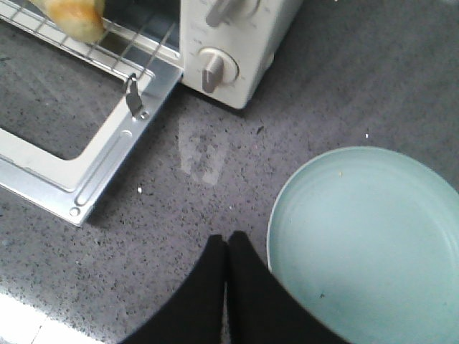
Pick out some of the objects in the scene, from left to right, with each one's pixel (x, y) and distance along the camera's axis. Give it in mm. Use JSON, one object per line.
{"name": "bread roll", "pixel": [81, 20], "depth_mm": 267}
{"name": "silver toaster oven", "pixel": [221, 50], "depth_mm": 271}
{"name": "light green plate", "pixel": [366, 240], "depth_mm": 326}

